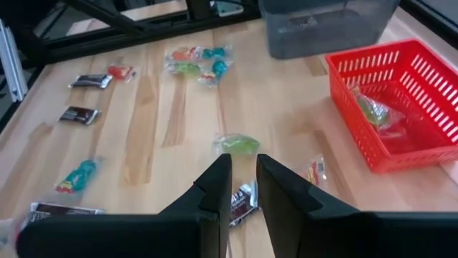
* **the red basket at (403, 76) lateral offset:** right 21.5 centimeters
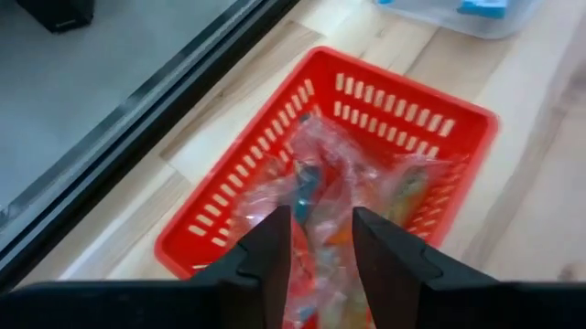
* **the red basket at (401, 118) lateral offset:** right 5.2 centimeters
